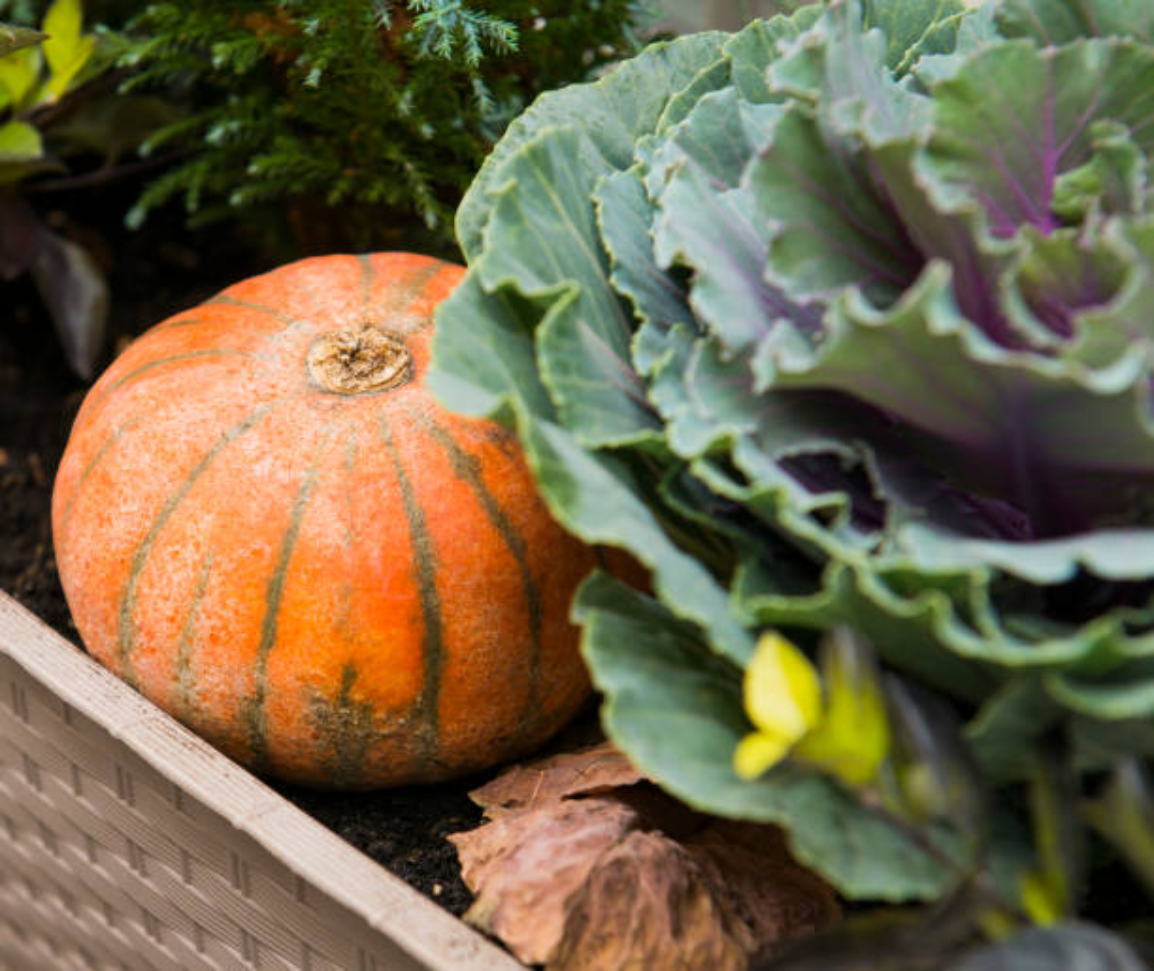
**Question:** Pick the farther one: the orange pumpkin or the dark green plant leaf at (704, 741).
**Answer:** the orange pumpkin

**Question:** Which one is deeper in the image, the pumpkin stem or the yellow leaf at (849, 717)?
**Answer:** the pumpkin stem

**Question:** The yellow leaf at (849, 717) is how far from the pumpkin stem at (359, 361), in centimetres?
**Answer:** 28.3 cm

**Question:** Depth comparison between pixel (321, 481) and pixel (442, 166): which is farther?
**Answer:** pixel (442, 166)

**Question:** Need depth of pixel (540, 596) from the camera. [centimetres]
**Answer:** 72.7 cm

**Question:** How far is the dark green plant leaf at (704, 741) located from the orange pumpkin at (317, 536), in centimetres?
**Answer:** 18.1 cm

